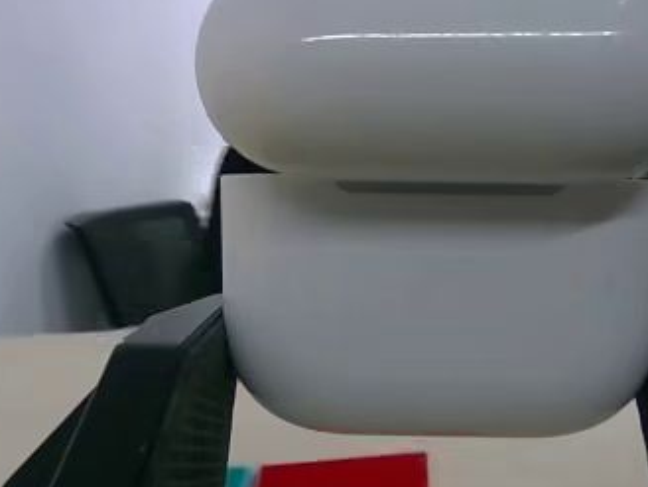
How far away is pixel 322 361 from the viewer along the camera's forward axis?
8.8 cm

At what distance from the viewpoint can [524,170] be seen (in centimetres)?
7.6

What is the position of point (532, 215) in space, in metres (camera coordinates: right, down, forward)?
(0.023, -0.003, 0.083)

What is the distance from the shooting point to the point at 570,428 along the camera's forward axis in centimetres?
8.7

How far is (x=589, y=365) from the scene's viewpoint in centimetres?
8.3

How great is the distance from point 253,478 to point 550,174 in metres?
0.29

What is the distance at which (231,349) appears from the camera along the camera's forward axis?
9.4 cm

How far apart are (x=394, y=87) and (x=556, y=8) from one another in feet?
0.06

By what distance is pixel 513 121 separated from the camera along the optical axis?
72mm

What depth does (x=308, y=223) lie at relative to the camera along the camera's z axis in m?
0.09

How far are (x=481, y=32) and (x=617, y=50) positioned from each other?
12 mm

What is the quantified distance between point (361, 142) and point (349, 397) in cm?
3.0

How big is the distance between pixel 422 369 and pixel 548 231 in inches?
0.81

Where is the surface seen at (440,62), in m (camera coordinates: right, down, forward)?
(0.011, -0.016, 0.071)

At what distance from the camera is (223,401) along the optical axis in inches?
3.60

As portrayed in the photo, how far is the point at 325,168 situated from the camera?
0.08 meters

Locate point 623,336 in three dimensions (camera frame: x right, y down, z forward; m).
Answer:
(0.033, 0.010, 0.083)

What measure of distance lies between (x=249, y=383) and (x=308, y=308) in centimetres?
1.3
